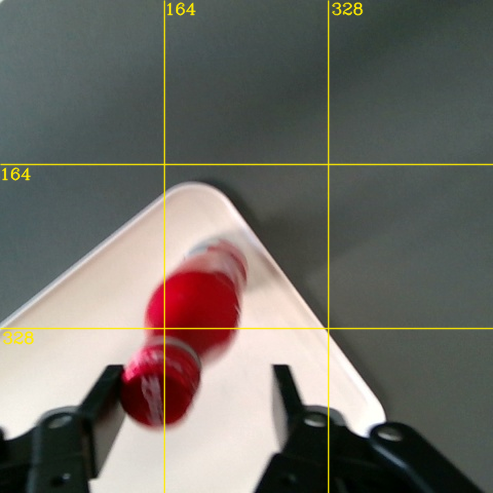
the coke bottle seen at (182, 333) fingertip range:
2.0cm.
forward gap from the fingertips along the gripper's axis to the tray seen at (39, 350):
18.1cm.
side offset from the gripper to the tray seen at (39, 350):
14.7cm to the left.
